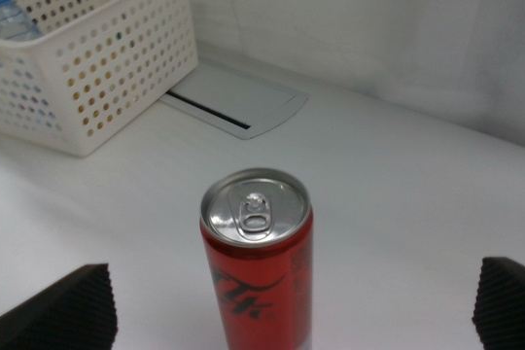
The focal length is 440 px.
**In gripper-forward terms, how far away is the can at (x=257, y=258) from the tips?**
7 cm forward.

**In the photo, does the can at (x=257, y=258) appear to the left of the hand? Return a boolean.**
True

